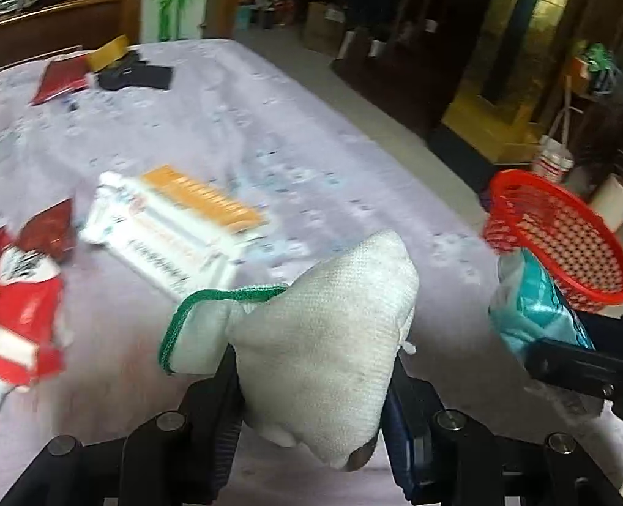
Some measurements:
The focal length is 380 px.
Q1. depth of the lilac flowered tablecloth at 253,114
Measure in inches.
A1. 17.0 inches

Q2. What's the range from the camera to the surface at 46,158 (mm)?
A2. 311 millimeters

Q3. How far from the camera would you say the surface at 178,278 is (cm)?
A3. 22.8 centimeters

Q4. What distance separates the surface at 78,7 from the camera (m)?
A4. 0.590 meters

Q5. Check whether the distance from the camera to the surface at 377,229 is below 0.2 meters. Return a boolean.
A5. False

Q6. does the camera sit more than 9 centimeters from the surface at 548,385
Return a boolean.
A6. True

